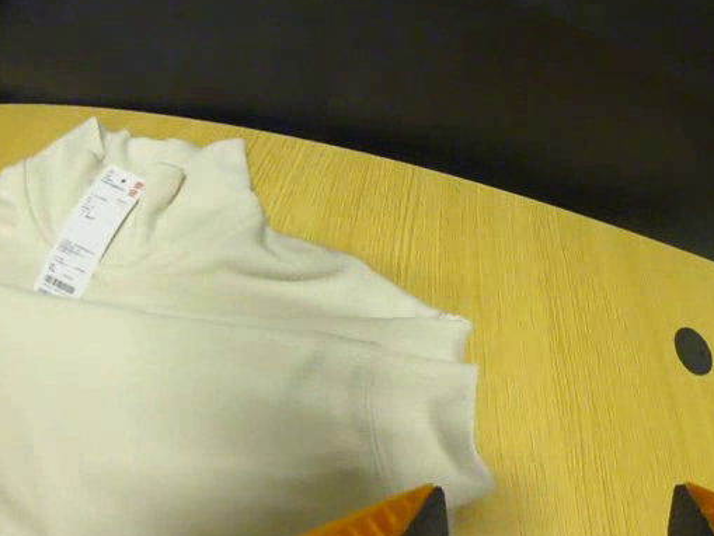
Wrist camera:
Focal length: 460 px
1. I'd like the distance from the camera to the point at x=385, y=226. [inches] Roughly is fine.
13 in or so.
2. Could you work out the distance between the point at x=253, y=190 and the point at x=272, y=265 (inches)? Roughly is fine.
Close to 3 in.
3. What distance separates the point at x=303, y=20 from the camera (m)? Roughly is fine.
It's roughly 0.28 m from the lens.
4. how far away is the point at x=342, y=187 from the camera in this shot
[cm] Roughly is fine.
Approximately 35 cm.
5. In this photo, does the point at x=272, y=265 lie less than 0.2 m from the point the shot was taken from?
nope
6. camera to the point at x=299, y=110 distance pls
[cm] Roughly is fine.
Roughly 35 cm from the viewpoint.
